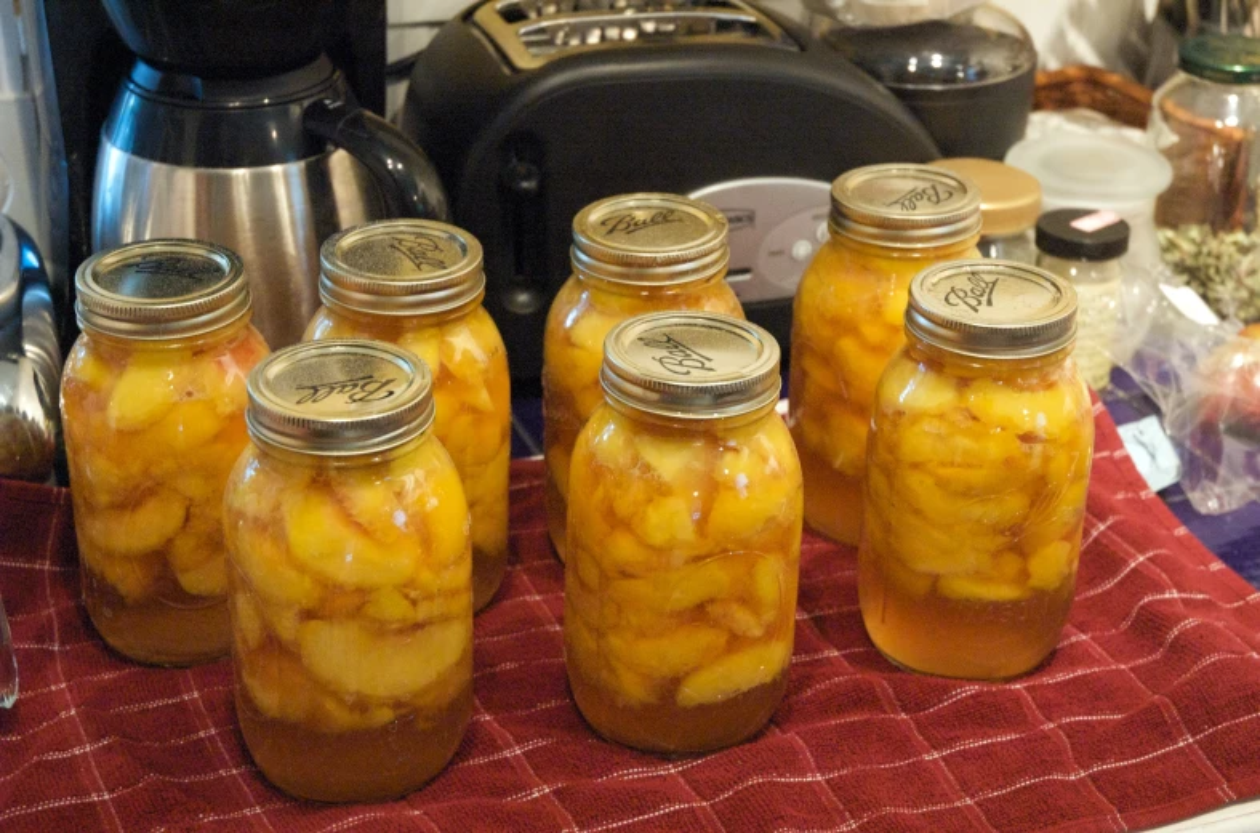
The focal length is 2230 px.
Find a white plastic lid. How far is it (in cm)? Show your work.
Position in the image: (1092, 172)
Opposite edges: (1006, 159), (1171, 181)
Size in pixels = √((1171 − 1006)² + (181 − 159)²) = 166 px
Real size ≈ 9.8 cm
Distance from the camera = focal length × real size ÷ size in pixels = 2230 × 9.8 ÷ 166 = 131.7 cm
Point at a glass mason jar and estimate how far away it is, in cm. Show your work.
Position in the image: (349, 577)
Opposite edges: (337, 340), (359, 798)
Size in pixels = √((359 − 337)² + (798 − 340)²) = 459 px
Real size ≈ 18.2 cm
Distance from the camera = focal length × real size ÷ size in pixels = 2230 × 18.2 ÷ 459 = 88.4 cm
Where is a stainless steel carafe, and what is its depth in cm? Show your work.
Position in the image: (255, 173)
Opposite edges: (98, 157), (444, 199)
Size in pixels = √((444 − 98)² + (199 − 157)²) = 349 px
Real size ≈ 16.7 cm
Distance from the camera = focal length × real size ÷ size in pixels = 2230 × 16.7 ÷ 349 = 106.7 cm
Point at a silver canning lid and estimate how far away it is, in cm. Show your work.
Position in the image: (340, 398)
Opposite edges: (250, 401), (431, 394)
Size in pixels = √((431 − 250)² + (401 − 394)²) = 181 px
Real size ≈ 7.1 cm
Distance from the camera = focal length × real size ÷ size in pixels = 2230 × 7.1 ÷ 181 = 87.5 cm
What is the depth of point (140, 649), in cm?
98.3
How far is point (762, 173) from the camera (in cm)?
119.4
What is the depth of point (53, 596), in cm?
102.0
